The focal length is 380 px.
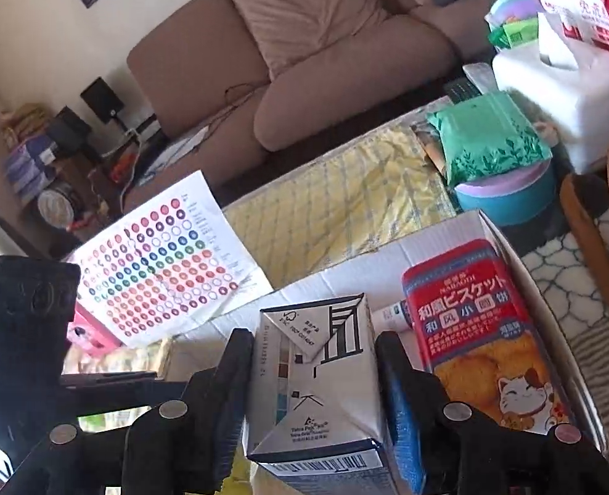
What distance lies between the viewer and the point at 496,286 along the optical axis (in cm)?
20.3

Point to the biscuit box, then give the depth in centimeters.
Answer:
[477,341], 18.5 centimeters

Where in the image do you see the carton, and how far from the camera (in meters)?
(317,397), 0.100 meters

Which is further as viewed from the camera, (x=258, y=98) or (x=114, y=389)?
(x=258, y=98)

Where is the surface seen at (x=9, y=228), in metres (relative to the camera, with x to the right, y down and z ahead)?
(-1.235, -0.069, 1.235)

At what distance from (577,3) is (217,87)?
1.505 metres

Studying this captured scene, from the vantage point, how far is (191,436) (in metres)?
0.074

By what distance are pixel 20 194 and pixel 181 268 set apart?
2000mm

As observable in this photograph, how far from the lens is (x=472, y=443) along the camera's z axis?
65 mm

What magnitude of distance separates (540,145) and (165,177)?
1.172 meters

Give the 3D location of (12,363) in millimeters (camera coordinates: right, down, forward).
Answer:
(-155, 62, 150)

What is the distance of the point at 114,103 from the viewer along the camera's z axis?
167.4 centimetres

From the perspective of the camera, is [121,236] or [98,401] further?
[121,236]

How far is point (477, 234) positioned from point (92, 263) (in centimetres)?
43.2

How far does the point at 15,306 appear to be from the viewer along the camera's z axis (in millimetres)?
157

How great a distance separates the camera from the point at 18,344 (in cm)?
15.7

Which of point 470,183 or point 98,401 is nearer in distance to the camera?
point 98,401

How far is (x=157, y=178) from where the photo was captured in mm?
1229

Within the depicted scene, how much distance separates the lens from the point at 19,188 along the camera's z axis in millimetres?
1698
